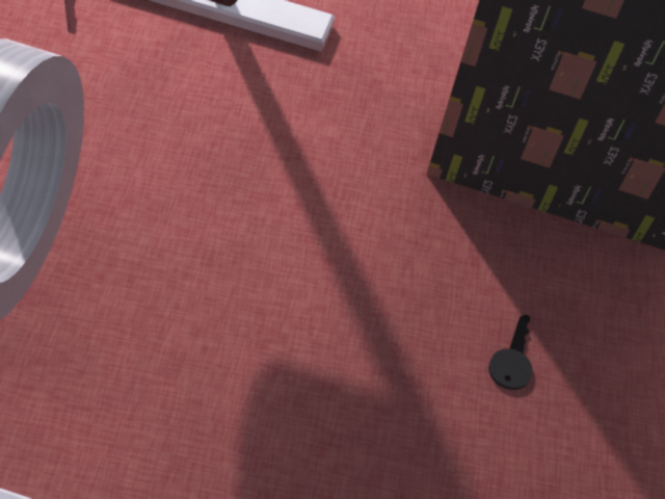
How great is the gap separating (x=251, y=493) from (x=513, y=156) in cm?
26.3

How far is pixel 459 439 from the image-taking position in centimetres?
62.2

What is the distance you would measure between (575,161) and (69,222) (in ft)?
1.017

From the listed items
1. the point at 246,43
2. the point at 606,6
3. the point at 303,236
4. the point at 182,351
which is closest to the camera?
the point at 606,6

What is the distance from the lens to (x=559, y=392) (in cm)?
64.7

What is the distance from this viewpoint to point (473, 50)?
2.079ft

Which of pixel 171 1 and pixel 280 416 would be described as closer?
pixel 280 416

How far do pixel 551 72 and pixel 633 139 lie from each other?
0.067 m

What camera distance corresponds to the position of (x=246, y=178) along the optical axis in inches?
27.93

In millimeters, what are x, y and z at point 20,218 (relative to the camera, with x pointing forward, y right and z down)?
(487, -137, -13)

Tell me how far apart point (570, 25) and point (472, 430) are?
230 millimetres

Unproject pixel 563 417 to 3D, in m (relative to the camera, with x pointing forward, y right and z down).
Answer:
(0.638, 0.133, 0.096)

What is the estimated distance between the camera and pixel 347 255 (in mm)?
685

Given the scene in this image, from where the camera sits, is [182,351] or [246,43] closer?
[182,351]

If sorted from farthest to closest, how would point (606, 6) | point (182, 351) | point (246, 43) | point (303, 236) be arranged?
point (246, 43) → point (303, 236) → point (182, 351) → point (606, 6)

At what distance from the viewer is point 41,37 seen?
0.757 meters

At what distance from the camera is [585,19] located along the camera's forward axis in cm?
59.3

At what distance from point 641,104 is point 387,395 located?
0.717 feet

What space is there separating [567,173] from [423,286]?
114 mm

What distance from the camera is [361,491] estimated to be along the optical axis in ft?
1.961

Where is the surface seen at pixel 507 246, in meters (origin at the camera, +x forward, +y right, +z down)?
(0.703, 0.111, -0.002)

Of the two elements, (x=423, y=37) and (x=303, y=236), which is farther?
(x=423, y=37)

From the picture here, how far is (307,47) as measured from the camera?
0.779m
